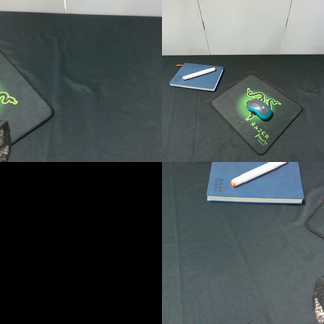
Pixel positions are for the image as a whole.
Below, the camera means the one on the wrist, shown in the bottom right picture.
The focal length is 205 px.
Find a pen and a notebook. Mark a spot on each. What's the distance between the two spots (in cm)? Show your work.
Pen: at (258, 173), depth: about 46.3 cm
Notebook: at (278, 187), depth: about 44.4 cm
Offset across the image: about 5.5 cm
Depth offset = 46.3 - 44.4 = 1.9 cm
Total distance = sqrt(offset across the image^2 + depth offset^2) = sqrt(5.5^2 + 1.9^2) = 5.8 cm
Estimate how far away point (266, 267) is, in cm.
35.1
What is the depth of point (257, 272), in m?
0.347
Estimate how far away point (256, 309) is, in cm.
30.9
